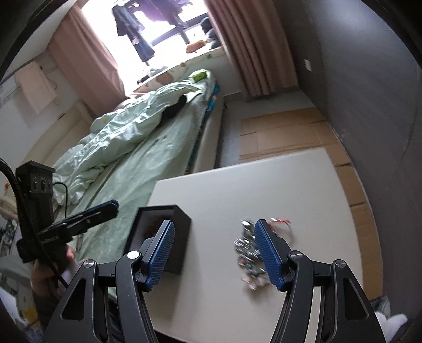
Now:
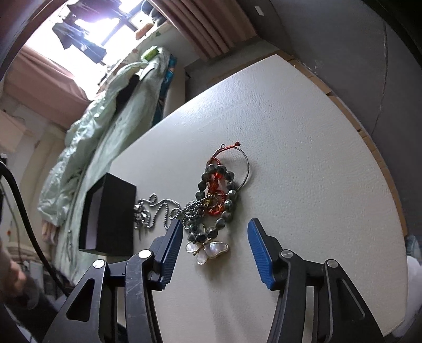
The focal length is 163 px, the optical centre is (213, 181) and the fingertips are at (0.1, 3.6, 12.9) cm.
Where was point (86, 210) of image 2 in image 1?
[135, 225]
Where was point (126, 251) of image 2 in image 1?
[173, 273]
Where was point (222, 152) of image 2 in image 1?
[274, 221]
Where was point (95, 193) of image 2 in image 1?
[146, 211]
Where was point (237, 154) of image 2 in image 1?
[285, 226]
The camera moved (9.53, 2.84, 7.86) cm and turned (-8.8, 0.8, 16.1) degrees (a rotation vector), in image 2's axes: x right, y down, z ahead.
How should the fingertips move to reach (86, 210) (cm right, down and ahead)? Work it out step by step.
Match in image 1: (135, 225)
Lens distortion: too large to triangulate
Estimated depth ~ 22.9 cm
Right of the camera ~ -23.3 cm
Down from the camera ~ 5.3 cm
Offset = (right, down, depth) - fingertips = (-23.3, 5.3, 22.9) - (0.1, 3.6, 12.9) = (-23.4, 1.7, 10.0) cm
Between the fingers? no
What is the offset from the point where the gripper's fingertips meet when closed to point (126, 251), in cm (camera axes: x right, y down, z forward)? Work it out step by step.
Match in image 1: (173, 273)
Lens distortion: too large to triangulate
Estimated depth ~ 18.6 cm
Right of the camera ~ -11.9 cm
Down from the camera ~ 9.6 cm
Offset = (right, down, depth) - fingertips = (-11.9, 9.6, 18.6) - (0.1, 3.6, 12.9) = (-12.0, 6.0, 5.7) cm
Between the fingers? no
